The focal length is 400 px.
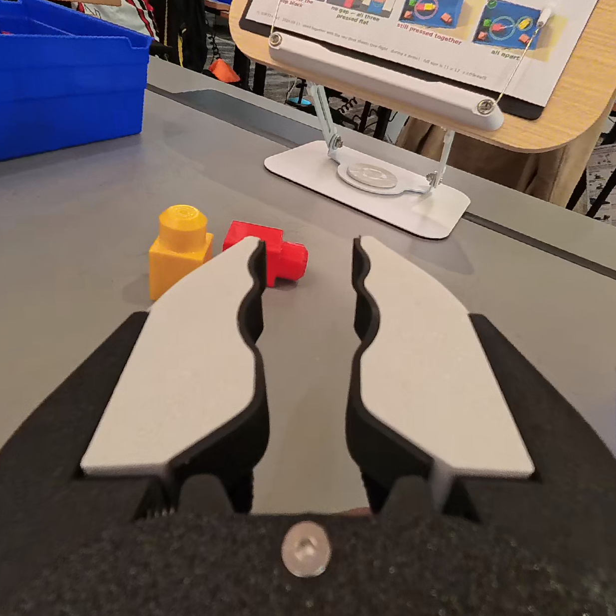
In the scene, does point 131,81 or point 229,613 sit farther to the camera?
point 131,81

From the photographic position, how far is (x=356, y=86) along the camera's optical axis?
0.335m

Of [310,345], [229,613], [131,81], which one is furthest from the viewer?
[131,81]

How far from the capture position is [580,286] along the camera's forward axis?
15.00 inches

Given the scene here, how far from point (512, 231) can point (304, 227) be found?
251 millimetres

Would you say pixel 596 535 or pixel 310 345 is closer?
pixel 596 535

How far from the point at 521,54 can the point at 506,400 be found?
334 mm

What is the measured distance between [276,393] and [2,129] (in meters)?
0.328

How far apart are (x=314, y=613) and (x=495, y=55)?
0.375 meters

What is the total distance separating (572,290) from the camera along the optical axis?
1.223 feet

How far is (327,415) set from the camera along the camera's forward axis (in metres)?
0.218

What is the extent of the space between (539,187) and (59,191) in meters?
1.494

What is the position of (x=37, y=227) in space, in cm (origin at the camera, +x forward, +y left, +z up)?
(28.8, 19.6, 6.0)

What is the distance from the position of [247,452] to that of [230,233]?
0.217 metres

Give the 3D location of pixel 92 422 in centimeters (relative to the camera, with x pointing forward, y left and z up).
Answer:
(7.1, 3.6, -1.9)

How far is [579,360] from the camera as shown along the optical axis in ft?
0.969

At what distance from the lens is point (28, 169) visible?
1.134ft

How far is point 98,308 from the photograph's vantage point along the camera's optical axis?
242 mm

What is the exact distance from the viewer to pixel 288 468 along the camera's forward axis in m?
0.192

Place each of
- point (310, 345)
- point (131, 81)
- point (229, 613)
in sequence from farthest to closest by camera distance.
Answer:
point (131, 81) > point (310, 345) > point (229, 613)

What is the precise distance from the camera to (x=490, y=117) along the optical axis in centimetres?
29.0

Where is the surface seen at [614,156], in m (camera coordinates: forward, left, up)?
(1.873, -1.491, 0.744)
